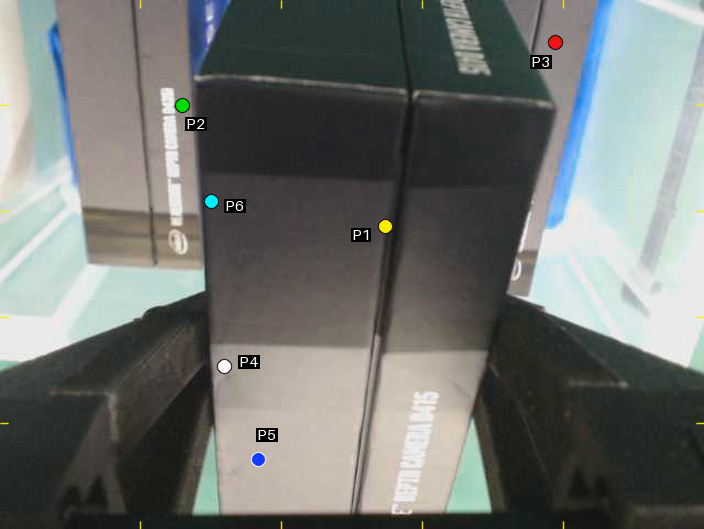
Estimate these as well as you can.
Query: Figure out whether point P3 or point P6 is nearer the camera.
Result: point P6
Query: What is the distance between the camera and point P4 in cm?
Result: 13.1
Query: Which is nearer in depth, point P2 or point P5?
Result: point P5
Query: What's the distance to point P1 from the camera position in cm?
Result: 11.1
